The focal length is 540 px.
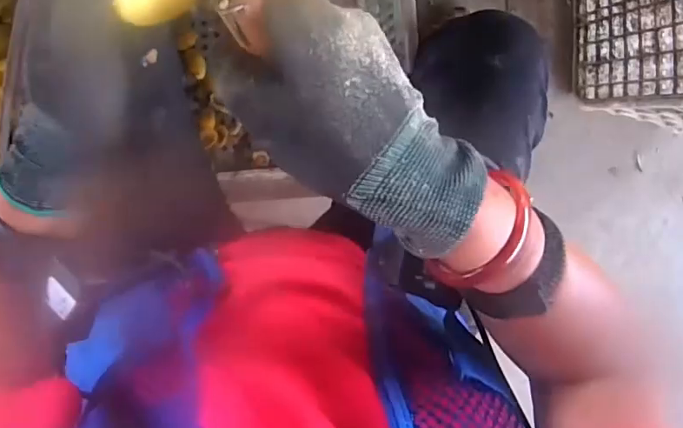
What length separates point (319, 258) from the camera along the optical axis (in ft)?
1.477

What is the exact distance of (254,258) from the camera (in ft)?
1.439

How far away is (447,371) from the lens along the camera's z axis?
31.4 cm

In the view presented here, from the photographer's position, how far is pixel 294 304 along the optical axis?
375 mm

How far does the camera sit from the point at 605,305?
3.386 feet

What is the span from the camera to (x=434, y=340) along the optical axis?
35.3cm

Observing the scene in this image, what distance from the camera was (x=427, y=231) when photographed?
0.780 ft

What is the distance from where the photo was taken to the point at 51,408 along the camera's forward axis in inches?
9.36

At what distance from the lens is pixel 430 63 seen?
19.90 inches
